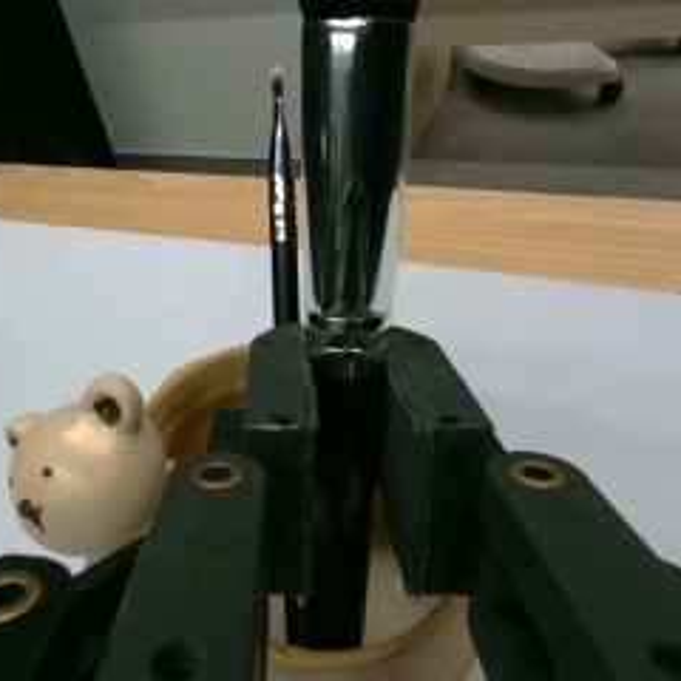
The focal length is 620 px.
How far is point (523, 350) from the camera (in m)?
0.228
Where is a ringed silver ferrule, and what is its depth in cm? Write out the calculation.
Location: (356, 80)
Edge pixels: (305, 184), (401, 184)
Span in the image = 401 - 305 = 96 px
Real span ≈ 1.3 cm
Depth = focal length · real span / span in the image = 620 · 1.3 / 96 = 8.4 cm
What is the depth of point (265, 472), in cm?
7.1
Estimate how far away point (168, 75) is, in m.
1.431
